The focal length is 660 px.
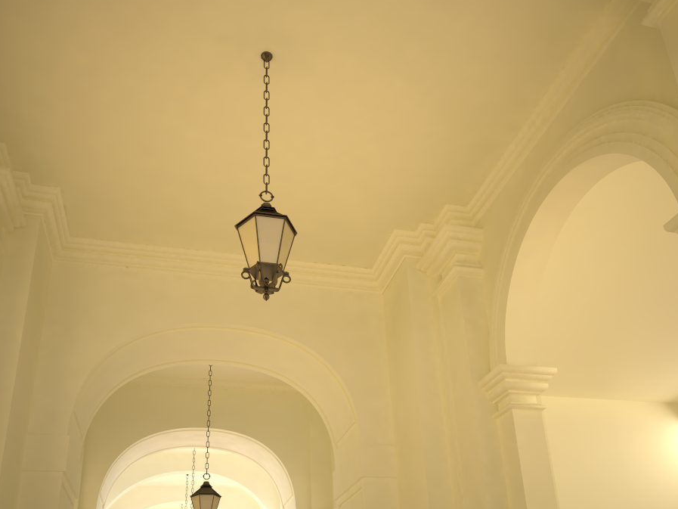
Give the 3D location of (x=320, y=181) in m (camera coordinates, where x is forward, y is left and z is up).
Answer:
(8.03, 0.22, 0.83)

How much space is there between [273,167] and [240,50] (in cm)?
159

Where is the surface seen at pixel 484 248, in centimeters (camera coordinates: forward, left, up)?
(815, -176, 7)

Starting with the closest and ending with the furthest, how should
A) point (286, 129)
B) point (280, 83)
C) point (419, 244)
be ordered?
point (280, 83) < point (286, 129) < point (419, 244)

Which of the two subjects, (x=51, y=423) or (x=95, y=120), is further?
(x=51, y=423)

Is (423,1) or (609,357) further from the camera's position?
(609,357)

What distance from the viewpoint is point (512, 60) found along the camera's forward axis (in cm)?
666

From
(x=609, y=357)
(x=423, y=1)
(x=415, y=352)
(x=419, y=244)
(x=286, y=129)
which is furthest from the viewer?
(x=609, y=357)

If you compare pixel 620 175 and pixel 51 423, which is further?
pixel 620 175

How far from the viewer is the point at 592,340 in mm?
12362

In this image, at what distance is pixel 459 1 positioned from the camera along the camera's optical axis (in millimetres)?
6109

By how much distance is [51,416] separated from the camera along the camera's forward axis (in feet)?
25.1

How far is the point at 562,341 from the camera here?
12.3m

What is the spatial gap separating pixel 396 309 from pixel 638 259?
3867 mm

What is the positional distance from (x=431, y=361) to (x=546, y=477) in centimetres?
217

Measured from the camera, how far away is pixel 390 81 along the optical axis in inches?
268

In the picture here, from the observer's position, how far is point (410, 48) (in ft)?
21.3

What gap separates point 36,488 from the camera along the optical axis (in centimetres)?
717

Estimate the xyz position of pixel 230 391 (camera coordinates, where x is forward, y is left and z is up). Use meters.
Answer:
(13.04, 2.18, -2.72)

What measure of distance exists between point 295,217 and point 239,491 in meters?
14.8

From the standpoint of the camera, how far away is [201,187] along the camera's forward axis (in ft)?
26.4

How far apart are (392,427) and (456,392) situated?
54.7 inches

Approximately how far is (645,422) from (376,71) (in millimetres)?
12327
